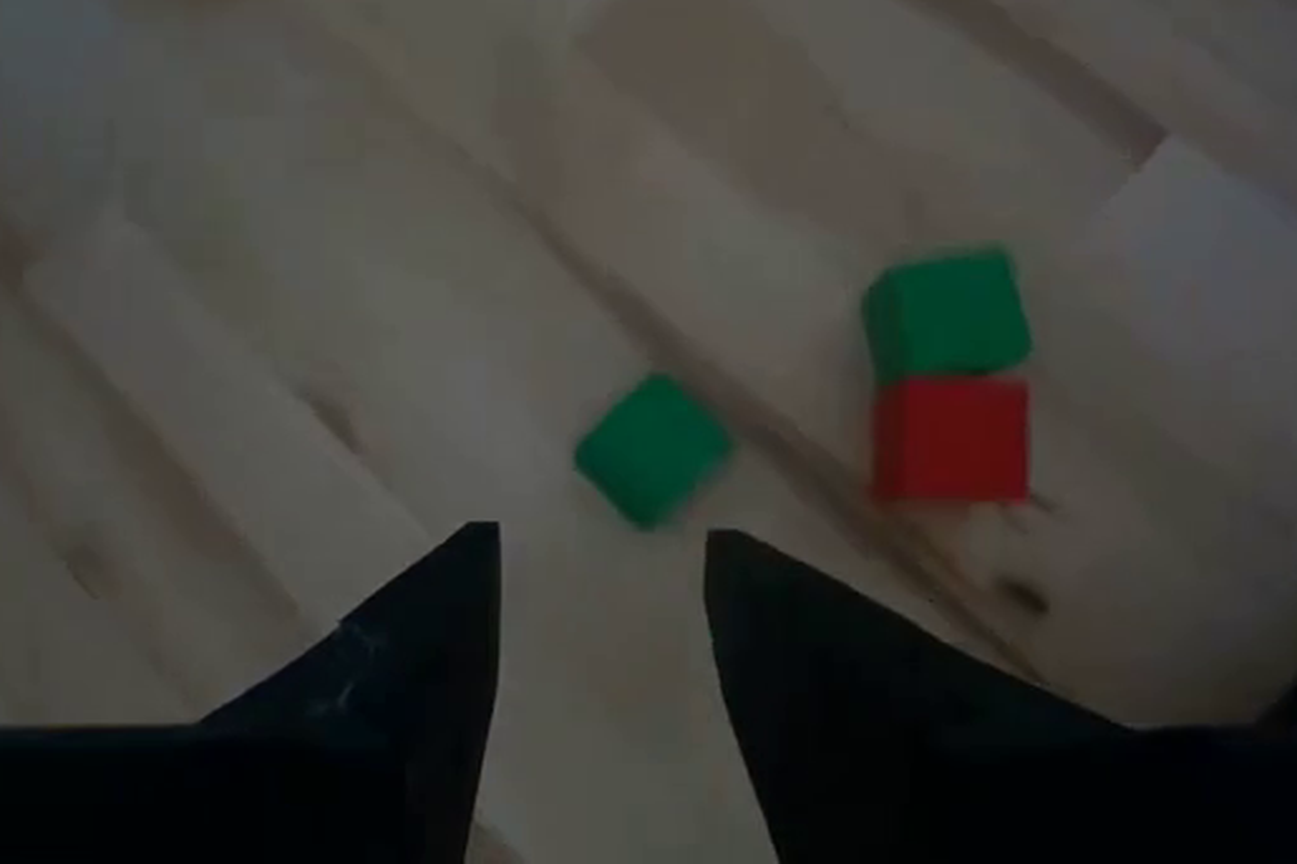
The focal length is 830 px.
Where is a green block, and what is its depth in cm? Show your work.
Location: (653, 449)
Edge pixels: (606, 497), (701, 403)
Apparent size = √((701 - 606)² + (497 - 403)²) = 134 px
Physical size ≈ 3.7 cm
Distance from the camera = focal length × physical size / apparent size = 830 × 3.7 / 134 = 22.9 cm
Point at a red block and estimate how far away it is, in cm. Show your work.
Location: (950, 437)
Edge pixels: (949, 376), (949, 505)
Apparent size = 505 - 376 = 129 px
Physical size ≈ 3.2 cm
Distance from the camera = focal length × physical size / apparent size = 830 × 3.2 / 129 = 20.6 cm
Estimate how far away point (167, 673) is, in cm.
25.6
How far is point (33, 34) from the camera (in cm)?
29.2
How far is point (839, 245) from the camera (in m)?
0.241
